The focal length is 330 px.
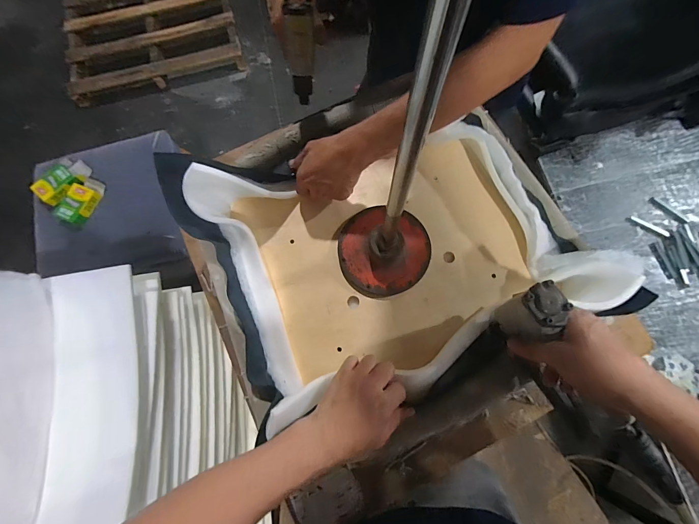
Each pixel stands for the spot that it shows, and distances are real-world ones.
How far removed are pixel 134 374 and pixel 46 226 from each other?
0.67 m

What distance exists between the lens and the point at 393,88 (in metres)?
0.65

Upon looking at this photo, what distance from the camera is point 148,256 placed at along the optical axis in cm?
100.0

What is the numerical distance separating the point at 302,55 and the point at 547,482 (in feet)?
4.73

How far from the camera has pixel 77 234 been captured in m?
0.96

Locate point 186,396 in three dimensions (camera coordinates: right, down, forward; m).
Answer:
(-0.409, 0.338, 0.839)

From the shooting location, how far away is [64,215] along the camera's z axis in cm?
96.5

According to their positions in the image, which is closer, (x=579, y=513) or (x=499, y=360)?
(x=499, y=360)

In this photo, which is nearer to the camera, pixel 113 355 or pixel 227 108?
pixel 113 355

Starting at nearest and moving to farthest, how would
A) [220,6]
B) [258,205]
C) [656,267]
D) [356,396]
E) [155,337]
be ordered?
[356,396]
[258,205]
[155,337]
[656,267]
[220,6]

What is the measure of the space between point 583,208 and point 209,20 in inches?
84.72

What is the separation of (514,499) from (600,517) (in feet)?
1.00

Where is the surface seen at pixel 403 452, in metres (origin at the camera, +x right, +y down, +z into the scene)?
(0.081, 0.286, 0.502)

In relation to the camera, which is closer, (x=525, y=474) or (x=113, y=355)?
(x=113, y=355)

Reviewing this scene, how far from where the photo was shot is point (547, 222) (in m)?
0.51

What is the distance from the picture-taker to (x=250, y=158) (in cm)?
56.7

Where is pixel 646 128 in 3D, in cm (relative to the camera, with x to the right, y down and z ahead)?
(85.4, -38.3, 96.0)

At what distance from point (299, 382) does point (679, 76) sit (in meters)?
1.23

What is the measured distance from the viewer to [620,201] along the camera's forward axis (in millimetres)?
916

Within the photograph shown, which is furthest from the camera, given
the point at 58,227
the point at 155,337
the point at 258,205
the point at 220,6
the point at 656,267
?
the point at 220,6

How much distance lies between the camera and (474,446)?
0.51 metres

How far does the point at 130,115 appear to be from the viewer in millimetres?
1897

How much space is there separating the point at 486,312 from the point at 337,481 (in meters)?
0.34
